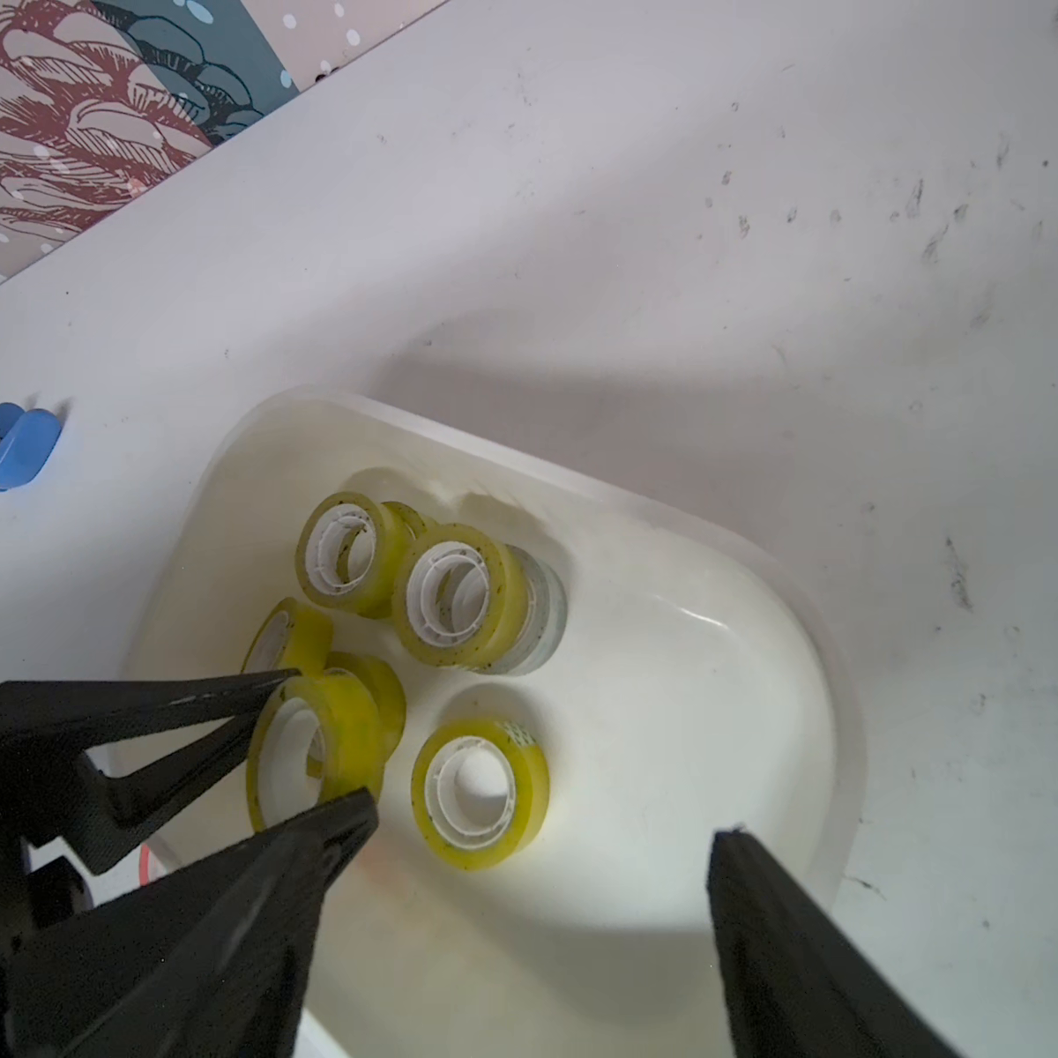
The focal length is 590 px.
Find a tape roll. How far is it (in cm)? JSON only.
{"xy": [480, 769], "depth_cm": 23.3}
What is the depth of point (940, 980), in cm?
16.5
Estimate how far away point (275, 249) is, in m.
0.372
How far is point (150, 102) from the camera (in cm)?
44.6
